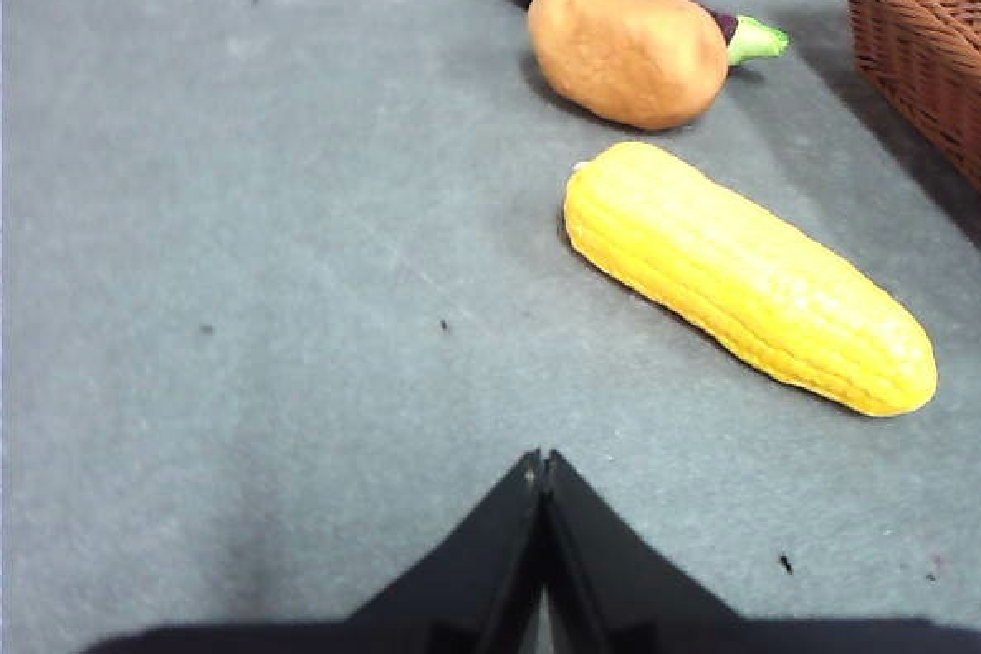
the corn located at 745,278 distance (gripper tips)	12.5 cm.
